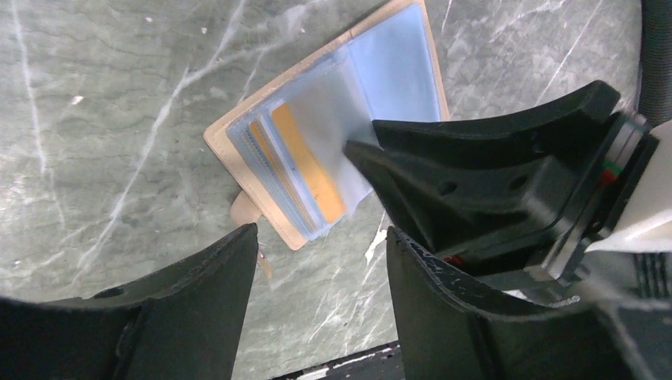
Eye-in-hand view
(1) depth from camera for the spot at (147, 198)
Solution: 17.4 centimeters.
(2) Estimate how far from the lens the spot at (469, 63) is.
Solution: 26.8 centimeters.
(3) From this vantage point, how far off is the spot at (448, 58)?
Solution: 25.3 centimeters.
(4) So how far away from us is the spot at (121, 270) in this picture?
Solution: 18.0 centimeters.
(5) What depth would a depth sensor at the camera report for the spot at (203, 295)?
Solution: 8.6 centimeters.
